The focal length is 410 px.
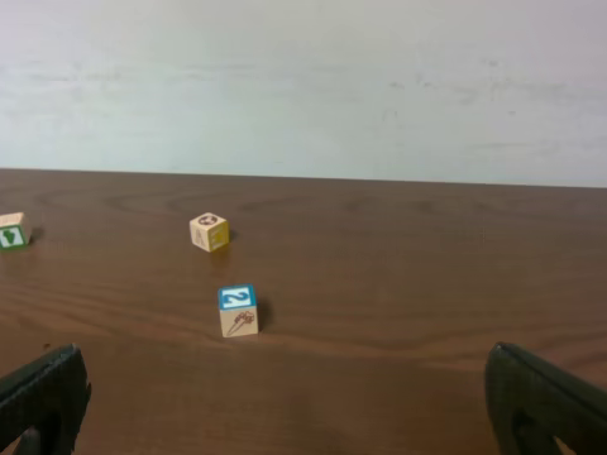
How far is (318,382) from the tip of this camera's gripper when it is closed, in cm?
22.2

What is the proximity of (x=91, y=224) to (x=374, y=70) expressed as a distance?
0.429 meters

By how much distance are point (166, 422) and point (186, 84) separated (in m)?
0.493

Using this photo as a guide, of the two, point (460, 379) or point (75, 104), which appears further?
point (75, 104)

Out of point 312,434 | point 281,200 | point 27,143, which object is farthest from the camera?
point 27,143

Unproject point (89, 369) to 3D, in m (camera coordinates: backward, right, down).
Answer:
(-0.307, -0.166, 0.110)

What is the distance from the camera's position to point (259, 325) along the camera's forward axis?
0.352 metres

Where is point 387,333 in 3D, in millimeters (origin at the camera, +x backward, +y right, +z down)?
(-345, 69, 87)

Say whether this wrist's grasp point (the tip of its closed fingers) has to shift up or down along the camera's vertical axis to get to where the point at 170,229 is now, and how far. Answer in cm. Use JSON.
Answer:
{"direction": "up", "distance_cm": 3.2}

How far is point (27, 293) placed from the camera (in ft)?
1.258

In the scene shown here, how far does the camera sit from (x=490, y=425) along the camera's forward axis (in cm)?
27.4

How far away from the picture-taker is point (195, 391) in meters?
0.292

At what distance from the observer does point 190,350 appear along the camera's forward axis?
32.5 centimetres

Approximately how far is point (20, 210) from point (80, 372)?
0.558 meters

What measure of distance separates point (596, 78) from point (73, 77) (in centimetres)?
74.4

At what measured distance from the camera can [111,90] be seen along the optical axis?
2.051ft

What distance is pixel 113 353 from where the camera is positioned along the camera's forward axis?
1.052 feet

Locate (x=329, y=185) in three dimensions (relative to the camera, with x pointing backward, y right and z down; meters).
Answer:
(-0.604, 0.037, -0.062)

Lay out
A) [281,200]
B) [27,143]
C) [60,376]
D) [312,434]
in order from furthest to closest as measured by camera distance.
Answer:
[27,143] → [281,200] → [312,434] → [60,376]

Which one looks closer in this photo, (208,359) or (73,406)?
(73,406)

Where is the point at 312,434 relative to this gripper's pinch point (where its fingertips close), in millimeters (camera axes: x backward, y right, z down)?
(-171, 12, 100)

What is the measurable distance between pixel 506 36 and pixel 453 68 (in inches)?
2.80

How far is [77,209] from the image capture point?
0.539m

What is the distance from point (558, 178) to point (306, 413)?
0.530m

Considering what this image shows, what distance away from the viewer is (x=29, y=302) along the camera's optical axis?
373 millimetres

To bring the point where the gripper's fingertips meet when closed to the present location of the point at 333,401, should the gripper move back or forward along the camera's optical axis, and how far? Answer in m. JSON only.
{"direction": "forward", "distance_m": 0.192}

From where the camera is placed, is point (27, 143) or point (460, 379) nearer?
point (460, 379)
